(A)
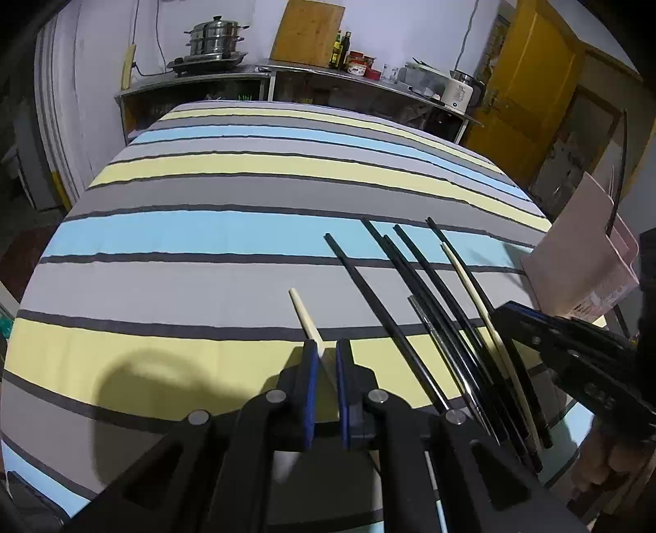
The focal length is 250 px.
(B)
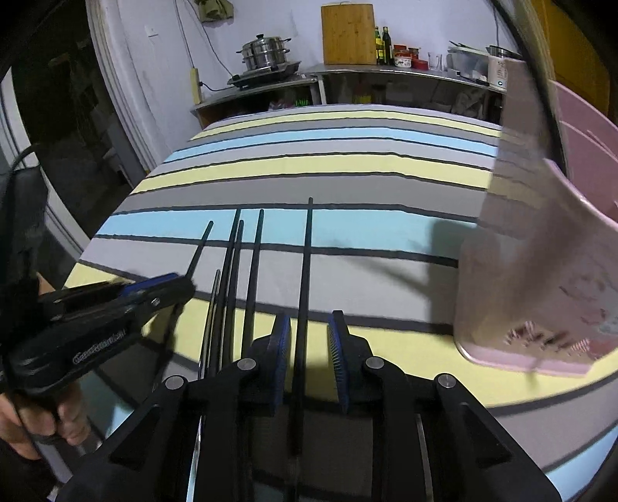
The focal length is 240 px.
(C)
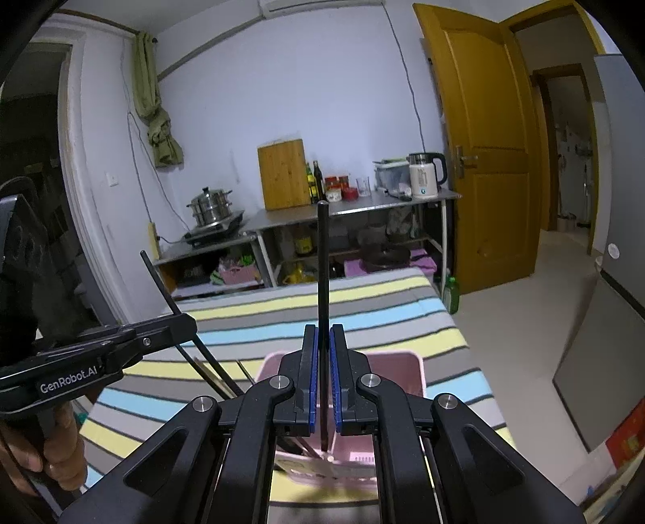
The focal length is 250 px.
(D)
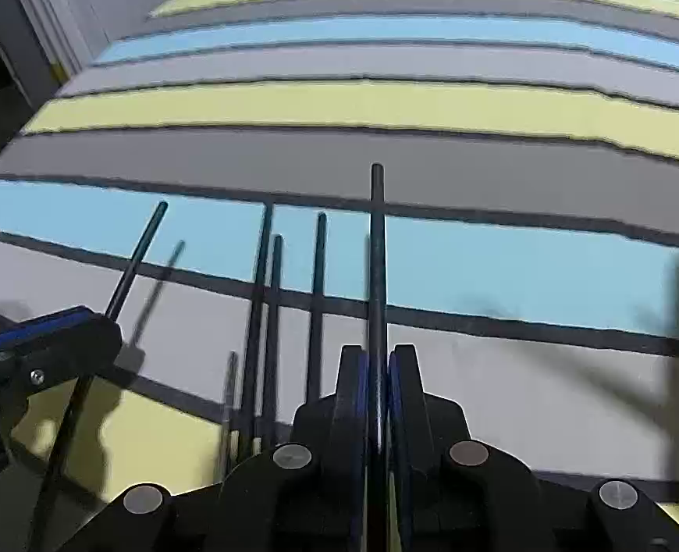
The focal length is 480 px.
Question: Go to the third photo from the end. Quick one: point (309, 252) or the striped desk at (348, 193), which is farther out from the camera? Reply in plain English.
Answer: Farther: the striped desk at (348, 193)

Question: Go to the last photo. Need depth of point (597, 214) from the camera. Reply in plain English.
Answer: I'd estimate 17.7 cm.

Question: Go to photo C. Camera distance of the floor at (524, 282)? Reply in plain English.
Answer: Around 140.2 cm.

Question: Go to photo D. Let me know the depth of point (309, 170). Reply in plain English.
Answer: Close to 22.6 cm.

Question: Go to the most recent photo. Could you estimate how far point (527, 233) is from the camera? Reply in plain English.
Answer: That's 17.9 cm.

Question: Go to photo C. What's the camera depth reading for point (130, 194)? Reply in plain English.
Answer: Maybe 110.7 cm.

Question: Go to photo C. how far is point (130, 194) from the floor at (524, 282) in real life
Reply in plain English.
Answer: It's about 274.5 cm.

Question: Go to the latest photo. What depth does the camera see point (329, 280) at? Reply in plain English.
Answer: I'd estimate 18.5 cm.

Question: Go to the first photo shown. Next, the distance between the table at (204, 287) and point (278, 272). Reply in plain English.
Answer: The distance is about 4.5 cm.

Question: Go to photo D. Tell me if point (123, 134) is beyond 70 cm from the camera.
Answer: nope

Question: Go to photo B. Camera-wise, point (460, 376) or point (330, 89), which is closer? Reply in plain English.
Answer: point (460, 376)

